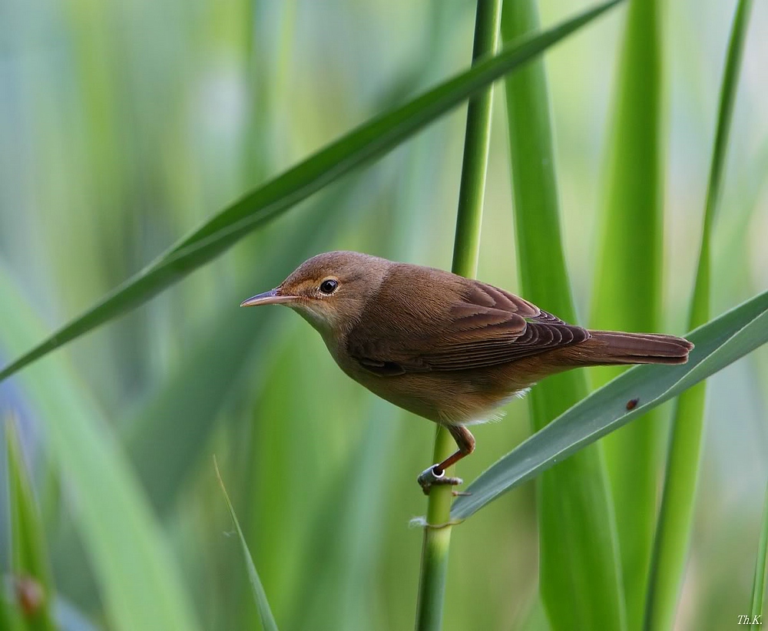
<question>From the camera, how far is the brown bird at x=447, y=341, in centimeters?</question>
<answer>36.6 centimeters</answer>
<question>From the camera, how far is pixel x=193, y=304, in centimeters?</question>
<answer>48.3 centimeters</answer>
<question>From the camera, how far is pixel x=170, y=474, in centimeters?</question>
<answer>36.0 centimeters</answer>
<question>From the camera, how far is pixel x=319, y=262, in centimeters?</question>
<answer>38.1 centimeters</answer>
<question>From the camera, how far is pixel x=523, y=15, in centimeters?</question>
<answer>31.7 centimeters</answer>
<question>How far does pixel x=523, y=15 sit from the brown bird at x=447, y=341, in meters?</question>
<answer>0.095 meters</answer>
